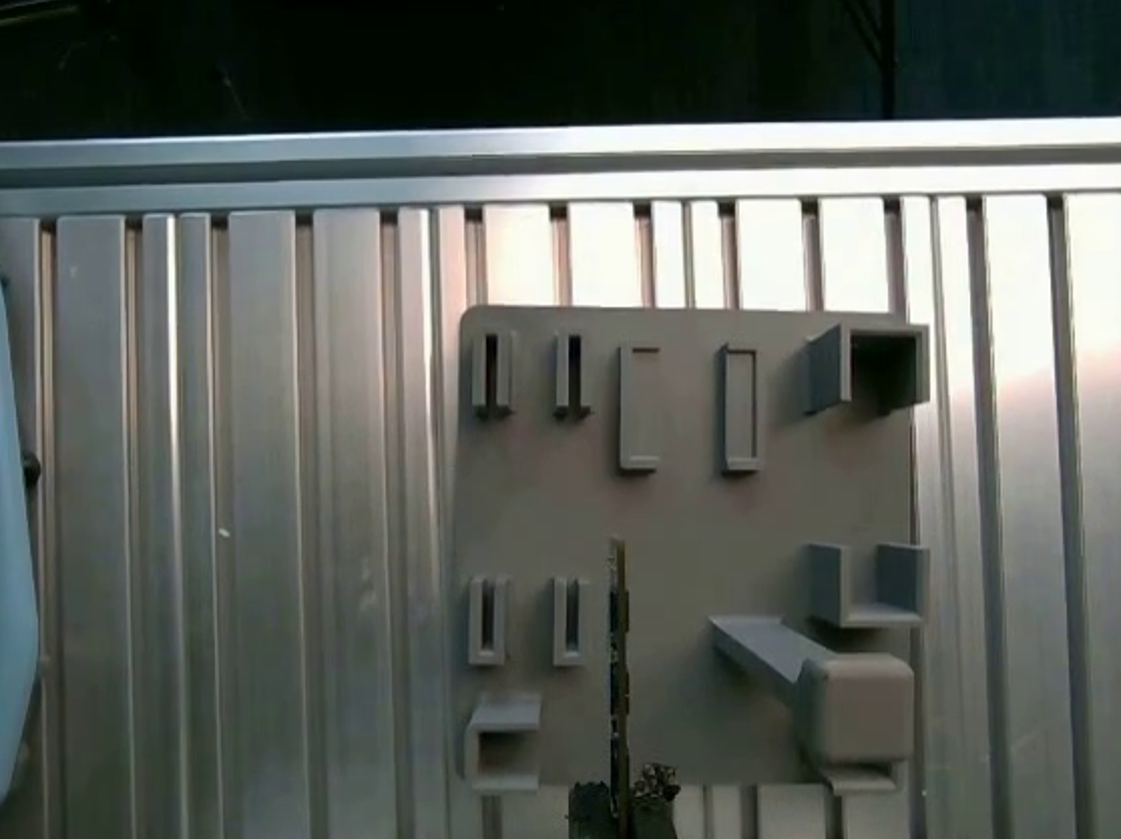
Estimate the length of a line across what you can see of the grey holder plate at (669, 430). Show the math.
Real size ~ 21.3 cm
Edge pixels: (683, 779), (692, 311)
Size in the image = sqrt((692 - 683)**2 + (779 - 311)**2) = 468 px
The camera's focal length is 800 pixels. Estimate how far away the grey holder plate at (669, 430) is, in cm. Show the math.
Depth = focal length * real size / size in the image = 800 * 21.3 / 468 = 36.4 cm
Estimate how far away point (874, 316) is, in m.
0.367
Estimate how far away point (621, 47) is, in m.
1.209
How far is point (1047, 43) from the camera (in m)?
1.223
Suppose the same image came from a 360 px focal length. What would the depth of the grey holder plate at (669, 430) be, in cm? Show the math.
Depth = focal length * real size / size in the image = 360 * 21.3 / 468 = 16.4 cm
